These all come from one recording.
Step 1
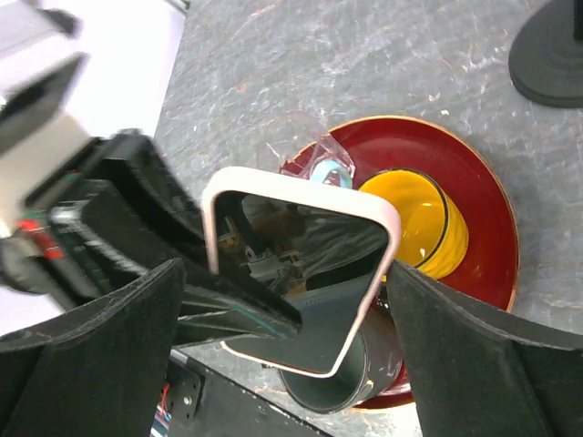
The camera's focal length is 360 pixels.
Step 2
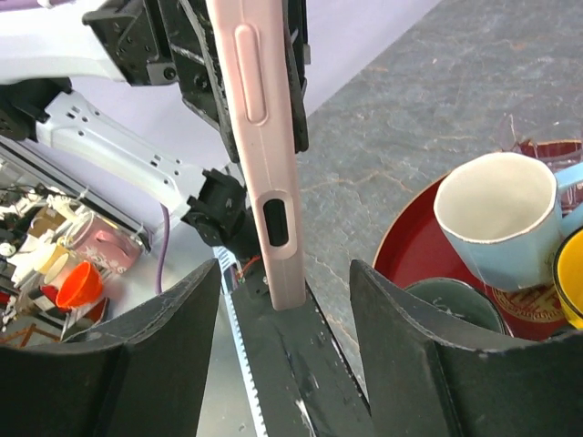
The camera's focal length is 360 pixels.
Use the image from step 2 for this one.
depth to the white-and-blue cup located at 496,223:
29.0cm
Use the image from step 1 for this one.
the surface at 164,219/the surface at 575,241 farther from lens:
the surface at 575,241
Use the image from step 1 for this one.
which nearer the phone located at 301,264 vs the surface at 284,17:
the phone located at 301,264
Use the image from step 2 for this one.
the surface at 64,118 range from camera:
40.1cm
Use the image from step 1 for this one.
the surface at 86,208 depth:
12.8cm
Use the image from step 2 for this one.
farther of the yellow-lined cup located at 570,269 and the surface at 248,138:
the yellow-lined cup located at 570,269
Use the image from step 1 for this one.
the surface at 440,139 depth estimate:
34.9cm
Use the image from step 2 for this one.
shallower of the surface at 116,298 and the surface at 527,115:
the surface at 527,115
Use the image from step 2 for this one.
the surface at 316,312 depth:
44.1cm
